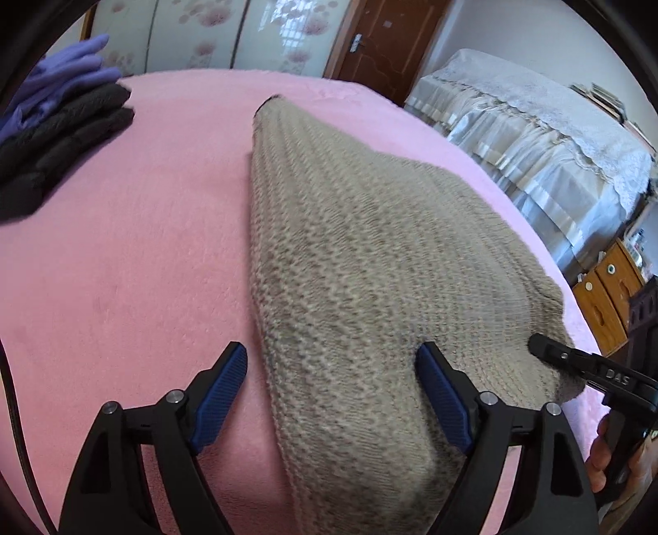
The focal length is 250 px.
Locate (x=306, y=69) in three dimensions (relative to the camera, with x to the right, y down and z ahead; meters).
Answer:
(-0.152, -1.557, 1.408)

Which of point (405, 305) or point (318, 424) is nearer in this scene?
point (318, 424)

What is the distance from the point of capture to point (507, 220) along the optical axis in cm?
36.8

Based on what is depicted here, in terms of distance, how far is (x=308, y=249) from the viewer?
0.389 ft

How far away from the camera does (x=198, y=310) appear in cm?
13.0

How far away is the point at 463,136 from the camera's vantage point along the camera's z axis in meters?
1.032

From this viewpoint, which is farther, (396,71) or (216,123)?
(396,71)

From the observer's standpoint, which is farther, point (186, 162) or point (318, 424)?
point (186, 162)

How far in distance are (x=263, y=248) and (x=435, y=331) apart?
0.096m

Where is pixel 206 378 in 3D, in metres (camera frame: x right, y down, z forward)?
(-0.044, 0.036, 0.080)

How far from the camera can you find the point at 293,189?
0.472 ft

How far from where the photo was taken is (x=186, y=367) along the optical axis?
109 millimetres

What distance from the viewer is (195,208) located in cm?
18.2

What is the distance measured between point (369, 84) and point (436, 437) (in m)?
2.919

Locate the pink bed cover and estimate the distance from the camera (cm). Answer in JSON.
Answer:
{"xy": [123, 255], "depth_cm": 13.2}

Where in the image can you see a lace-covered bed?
(535, 136)

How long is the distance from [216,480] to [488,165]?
131.3 cm

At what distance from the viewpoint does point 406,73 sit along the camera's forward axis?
1.974 meters

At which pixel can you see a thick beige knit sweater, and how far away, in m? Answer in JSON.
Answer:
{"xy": [370, 264], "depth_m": 0.120}

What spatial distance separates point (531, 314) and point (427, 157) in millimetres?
390
